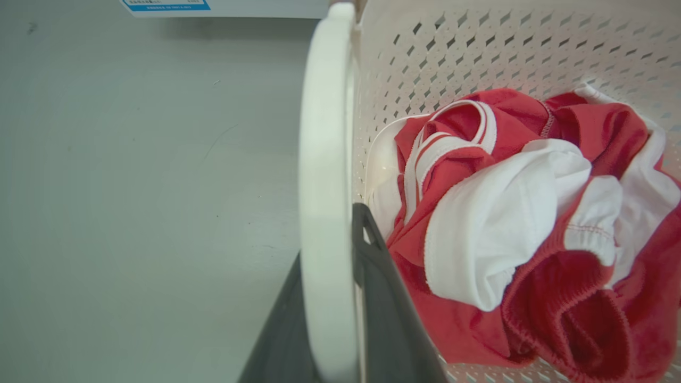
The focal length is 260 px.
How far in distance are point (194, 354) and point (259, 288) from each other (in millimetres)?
76

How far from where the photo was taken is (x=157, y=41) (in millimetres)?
238

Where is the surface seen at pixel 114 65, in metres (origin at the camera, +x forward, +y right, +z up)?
(0.234, -0.221, 0.133)

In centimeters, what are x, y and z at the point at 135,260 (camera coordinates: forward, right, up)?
(21.6, -18.1, -5.0)

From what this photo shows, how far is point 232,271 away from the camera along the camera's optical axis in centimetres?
22.0

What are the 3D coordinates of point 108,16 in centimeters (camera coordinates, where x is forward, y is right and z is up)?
(23.8, -23.7, 18.8)

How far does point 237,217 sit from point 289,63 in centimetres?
15.3

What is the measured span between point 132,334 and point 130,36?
278 mm

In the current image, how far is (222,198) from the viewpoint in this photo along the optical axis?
0.749 ft

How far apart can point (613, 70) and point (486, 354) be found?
0.730 ft

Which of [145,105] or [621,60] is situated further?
[145,105]

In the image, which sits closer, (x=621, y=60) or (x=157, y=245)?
(x=621, y=60)

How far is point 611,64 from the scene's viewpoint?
0.176m

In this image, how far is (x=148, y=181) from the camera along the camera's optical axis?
22.5cm

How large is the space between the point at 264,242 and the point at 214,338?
0.090m

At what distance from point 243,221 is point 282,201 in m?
0.039

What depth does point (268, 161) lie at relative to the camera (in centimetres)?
23.2

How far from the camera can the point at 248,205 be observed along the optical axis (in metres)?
0.228

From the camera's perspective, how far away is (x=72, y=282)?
20.9cm

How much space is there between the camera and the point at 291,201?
22.7 centimetres
